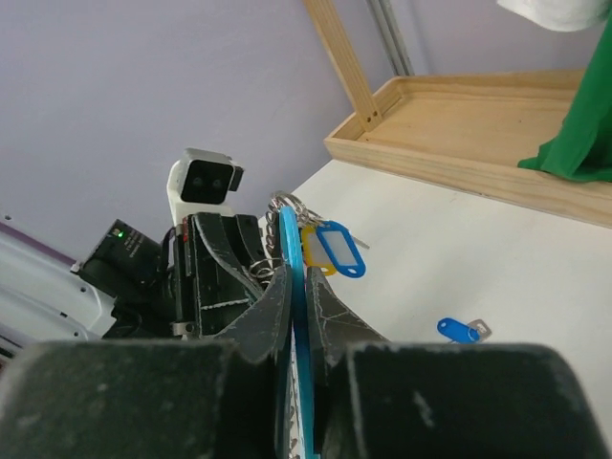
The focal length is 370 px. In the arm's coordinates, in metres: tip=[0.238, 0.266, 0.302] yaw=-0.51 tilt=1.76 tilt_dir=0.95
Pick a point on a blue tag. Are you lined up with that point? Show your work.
Blue tag: at (455, 330)
Spot straight below the gripper: (301, 272)
Offset right in the image ≈ 0.039 m
Offset up in the image ≈ 0.145 m, ignoring height (the point only appears below the landing spot because of the viewpoint)
Image right, in the arm's axes = (cos(yaw), sin(yaw)) = (cos(-0.51), sin(-0.51)) = (0.873, -0.488)
Image up, in the arm's axes = (-sin(yaw), cos(yaw)) = (0.488, 0.873)
Move = offset right × image right + offset up × image up = 0.039 × (0.873, -0.488) + 0.145 × (0.488, 0.873) = (0.105, 0.108) m
New position = tip + move = (0.238, 0.266) + (0.105, 0.108) = (0.343, 0.374) m
Distance to move = √(0.105² + 0.108²) = 0.151 m
Lined up (within 0.02 m)? 0.151 ≥ 0.02, so no
